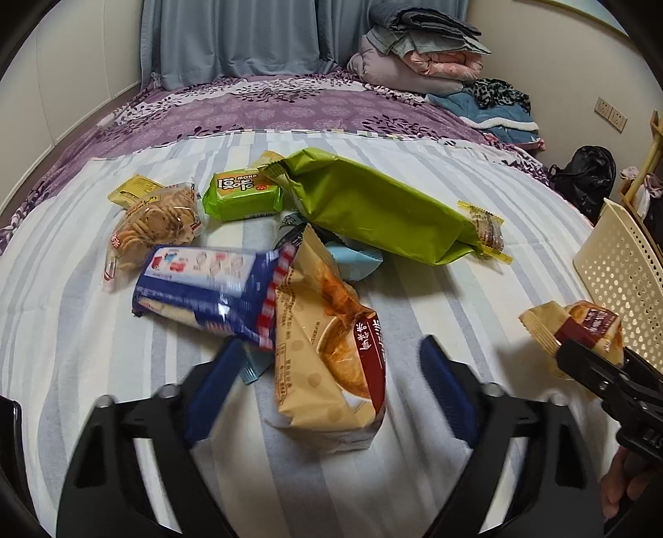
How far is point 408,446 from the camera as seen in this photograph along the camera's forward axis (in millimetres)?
114

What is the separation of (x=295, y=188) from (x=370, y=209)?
0.040 m

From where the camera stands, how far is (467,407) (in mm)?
64

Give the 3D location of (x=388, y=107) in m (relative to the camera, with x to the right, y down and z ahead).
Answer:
(0.223, -0.609, 0.789)

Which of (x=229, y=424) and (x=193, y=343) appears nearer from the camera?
(x=229, y=424)

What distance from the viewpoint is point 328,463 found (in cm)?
10.7

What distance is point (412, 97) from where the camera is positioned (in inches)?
36.98

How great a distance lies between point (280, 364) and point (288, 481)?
0.077m

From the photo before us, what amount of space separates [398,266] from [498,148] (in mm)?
931

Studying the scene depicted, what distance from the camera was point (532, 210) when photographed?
0.295 m

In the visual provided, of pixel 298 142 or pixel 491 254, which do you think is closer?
pixel 491 254

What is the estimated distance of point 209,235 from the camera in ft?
0.656

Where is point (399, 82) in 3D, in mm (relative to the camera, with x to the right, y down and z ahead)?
(346, -930, 964)

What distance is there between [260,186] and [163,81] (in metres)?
1.354

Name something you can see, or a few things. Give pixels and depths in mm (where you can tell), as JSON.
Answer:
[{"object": "cream perforated basket", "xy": [617, 272]}, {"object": "blue cracker packet", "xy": [206, 289], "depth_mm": 123}, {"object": "small green packet", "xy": [245, 194], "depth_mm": 200}, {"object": "long green bag", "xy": [373, 211], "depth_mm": 130}, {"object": "tan bread packet", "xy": [331, 355], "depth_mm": 93}]

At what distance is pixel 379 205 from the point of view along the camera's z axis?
0.422 ft

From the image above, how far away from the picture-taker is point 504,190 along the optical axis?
322mm

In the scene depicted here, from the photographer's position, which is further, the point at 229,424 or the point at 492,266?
the point at 492,266
